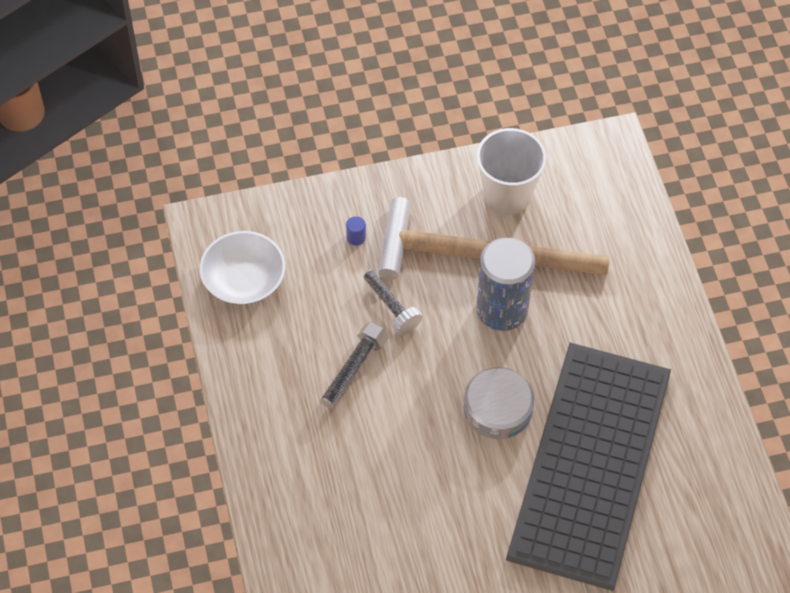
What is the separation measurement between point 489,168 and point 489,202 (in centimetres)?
4.5

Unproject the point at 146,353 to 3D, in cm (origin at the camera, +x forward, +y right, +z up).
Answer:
(329.0, -45.4, -10.4)

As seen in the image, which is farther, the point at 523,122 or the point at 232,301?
the point at 523,122

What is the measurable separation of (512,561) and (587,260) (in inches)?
16.40

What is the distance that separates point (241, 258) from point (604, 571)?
24.32 inches

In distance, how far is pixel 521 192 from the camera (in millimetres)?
2301

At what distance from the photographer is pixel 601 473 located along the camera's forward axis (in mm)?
2150

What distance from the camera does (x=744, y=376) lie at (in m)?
3.274

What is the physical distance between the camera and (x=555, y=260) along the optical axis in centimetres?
229.7

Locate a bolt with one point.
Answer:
(367, 343)

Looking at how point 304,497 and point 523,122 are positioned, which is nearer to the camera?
point 304,497

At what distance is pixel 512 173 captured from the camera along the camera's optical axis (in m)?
2.381

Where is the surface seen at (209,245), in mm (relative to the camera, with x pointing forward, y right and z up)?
(2298, -236, 64)

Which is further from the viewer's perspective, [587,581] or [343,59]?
[343,59]

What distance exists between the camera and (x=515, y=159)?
235.9 cm

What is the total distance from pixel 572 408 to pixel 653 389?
0.340ft

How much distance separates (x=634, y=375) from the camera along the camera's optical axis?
2.219m

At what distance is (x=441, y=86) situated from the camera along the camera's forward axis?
3.607 meters

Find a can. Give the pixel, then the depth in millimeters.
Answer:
(499,403), 2177 millimeters
